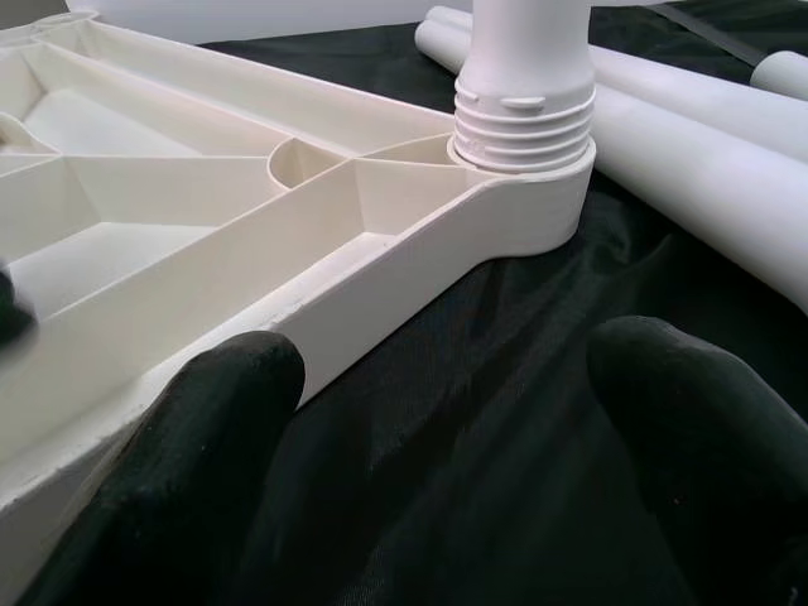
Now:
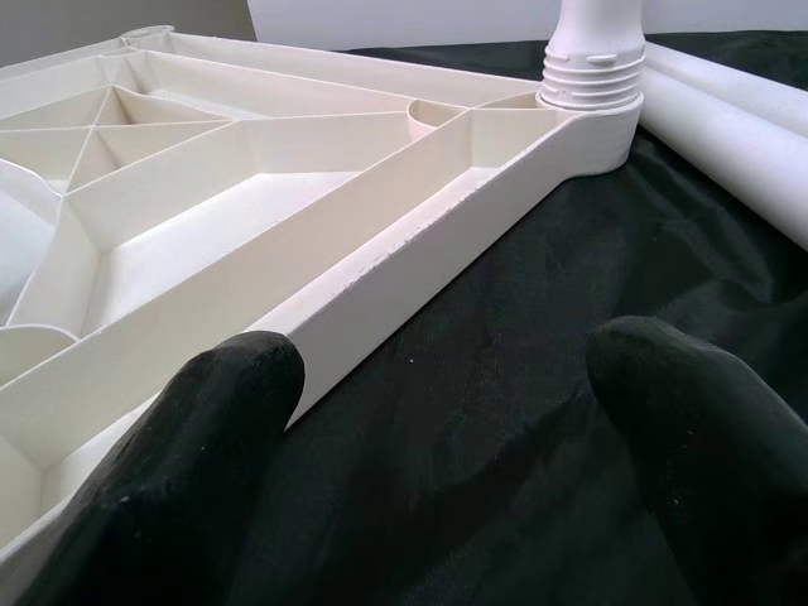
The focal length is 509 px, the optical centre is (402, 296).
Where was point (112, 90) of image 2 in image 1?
out of view
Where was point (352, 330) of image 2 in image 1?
hidden
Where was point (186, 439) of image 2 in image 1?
on the gripper
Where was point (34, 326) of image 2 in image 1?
out of view
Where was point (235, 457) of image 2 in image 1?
on the gripper
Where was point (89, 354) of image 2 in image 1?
out of view
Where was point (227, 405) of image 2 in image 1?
on the gripper
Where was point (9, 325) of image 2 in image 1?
out of view
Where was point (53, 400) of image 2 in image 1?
out of view
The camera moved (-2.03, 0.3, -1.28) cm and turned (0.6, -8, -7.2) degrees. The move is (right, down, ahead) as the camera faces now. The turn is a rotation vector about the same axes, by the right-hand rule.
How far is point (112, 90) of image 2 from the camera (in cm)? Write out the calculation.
In image 1: out of view, so can't triangulate
Estimated depth ~ 34.8 cm
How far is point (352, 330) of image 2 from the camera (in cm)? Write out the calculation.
In image 1: hidden, so can't triangulate
Estimated depth ~ 15.5 cm
